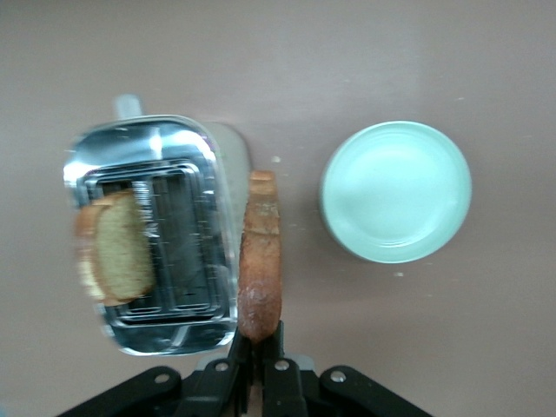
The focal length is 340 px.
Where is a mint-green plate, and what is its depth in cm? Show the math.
Location: (396, 184)
Edge pixels: (321, 192), (471, 192)
Size in pixels = 471 - 321 = 150 px
Actual size ≈ 20.5 cm
Distance from the camera = focal length * actual size / size in pixels = 340 * 20.5 / 150 = 46.5 cm
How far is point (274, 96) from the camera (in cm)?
47.1
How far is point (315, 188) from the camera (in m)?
0.493
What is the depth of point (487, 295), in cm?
50.9
